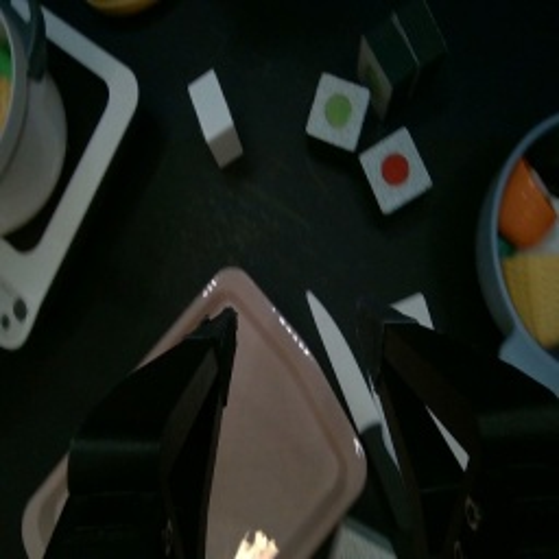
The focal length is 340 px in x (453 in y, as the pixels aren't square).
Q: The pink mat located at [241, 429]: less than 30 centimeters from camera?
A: Yes.
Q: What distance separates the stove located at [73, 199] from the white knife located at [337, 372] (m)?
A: Roughly 0.212 meters in a straight line.
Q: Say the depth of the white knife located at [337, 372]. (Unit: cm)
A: I'd estimate 24.1 centimeters.
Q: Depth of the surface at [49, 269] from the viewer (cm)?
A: Looks like 24.3 centimeters.
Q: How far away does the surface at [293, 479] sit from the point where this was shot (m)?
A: It's roughly 0.238 meters from the lens.
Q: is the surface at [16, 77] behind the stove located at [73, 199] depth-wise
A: No.
